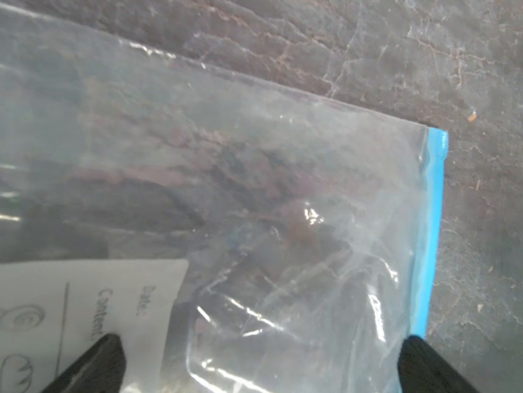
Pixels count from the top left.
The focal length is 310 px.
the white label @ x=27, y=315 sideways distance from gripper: Left 6cm.
